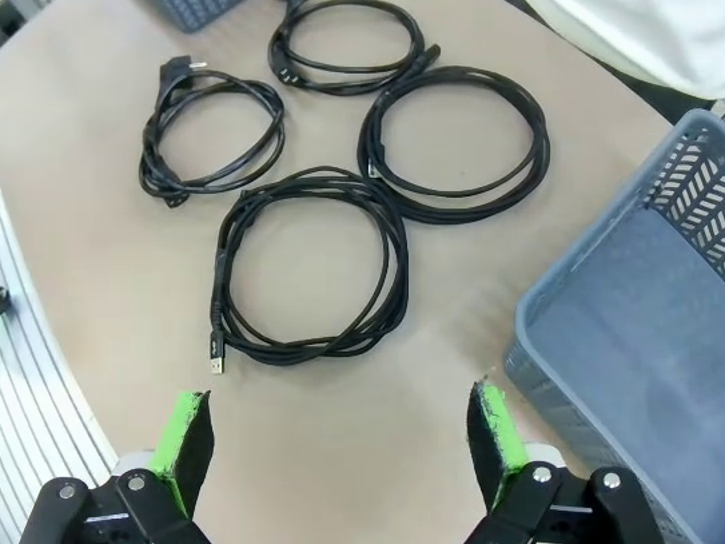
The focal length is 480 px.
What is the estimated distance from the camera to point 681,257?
0.354 meters

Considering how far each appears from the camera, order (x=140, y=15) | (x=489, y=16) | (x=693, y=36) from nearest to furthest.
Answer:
(x=693, y=36), (x=489, y=16), (x=140, y=15)

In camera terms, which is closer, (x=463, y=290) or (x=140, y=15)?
(x=463, y=290)

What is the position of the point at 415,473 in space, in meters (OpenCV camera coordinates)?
(0.041, 0.150, 0.337)

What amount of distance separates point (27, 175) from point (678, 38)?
0.736 metres

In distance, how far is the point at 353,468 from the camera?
34.4 centimetres

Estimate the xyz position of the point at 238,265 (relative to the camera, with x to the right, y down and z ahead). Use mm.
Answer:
(-107, -6, 408)

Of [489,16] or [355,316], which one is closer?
[355,316]

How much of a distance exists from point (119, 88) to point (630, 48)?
22.71 inches

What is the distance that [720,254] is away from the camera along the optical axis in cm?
32.8

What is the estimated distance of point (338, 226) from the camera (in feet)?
1.337

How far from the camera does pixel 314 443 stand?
0.354m

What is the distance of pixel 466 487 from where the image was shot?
329mm

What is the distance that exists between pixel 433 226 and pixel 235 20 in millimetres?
358

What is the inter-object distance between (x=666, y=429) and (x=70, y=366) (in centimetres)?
52.9

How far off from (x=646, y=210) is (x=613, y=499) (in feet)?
1.196

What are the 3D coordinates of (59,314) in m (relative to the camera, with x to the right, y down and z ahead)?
(-0.304, 0.045, 0.418)

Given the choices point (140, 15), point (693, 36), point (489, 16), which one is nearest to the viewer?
point (693, 36)

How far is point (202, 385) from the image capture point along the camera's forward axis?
37.9cm

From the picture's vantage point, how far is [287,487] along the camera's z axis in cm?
34.5

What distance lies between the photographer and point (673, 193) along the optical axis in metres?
0.338

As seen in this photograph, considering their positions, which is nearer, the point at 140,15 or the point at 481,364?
the point at 481,364

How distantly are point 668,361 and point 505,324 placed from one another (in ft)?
0.471
